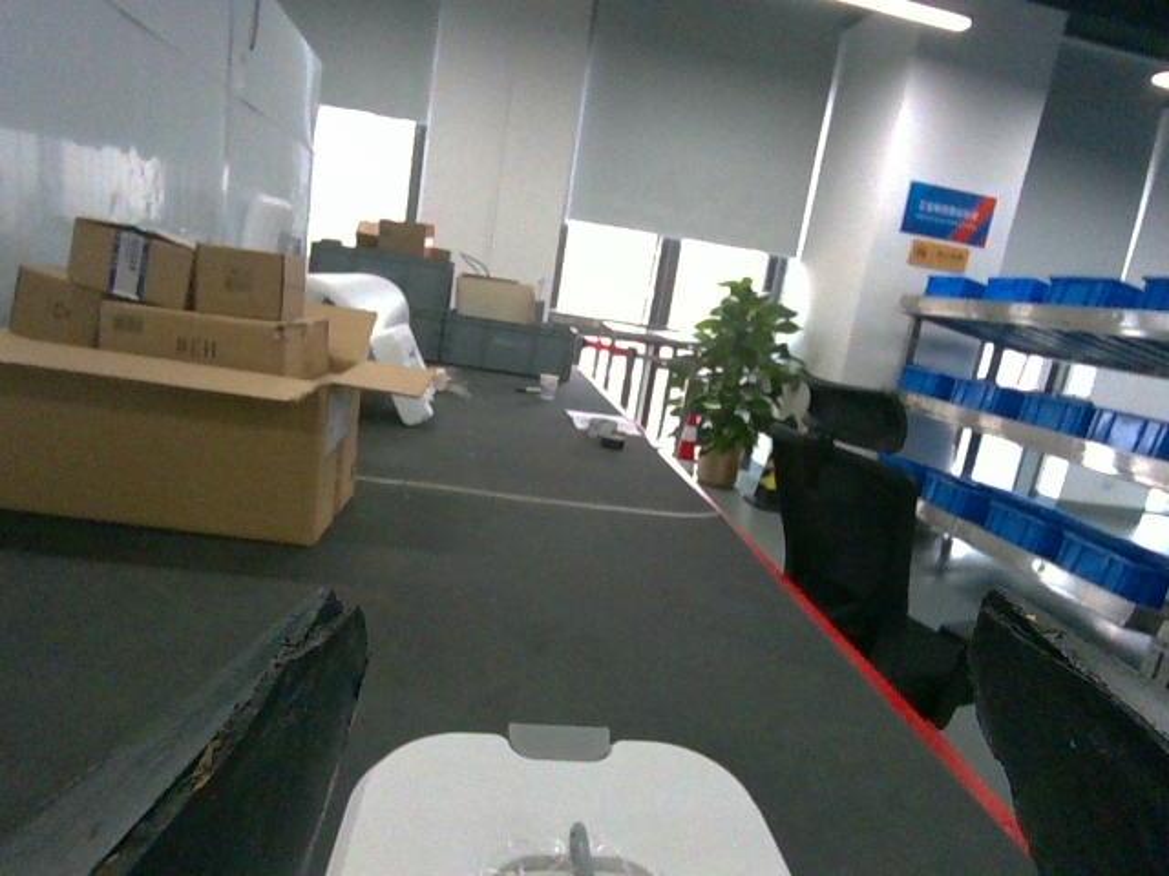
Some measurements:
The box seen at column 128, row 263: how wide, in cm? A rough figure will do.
roughly 10cm
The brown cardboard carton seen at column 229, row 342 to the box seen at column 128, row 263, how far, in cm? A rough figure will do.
Just about 17cm.
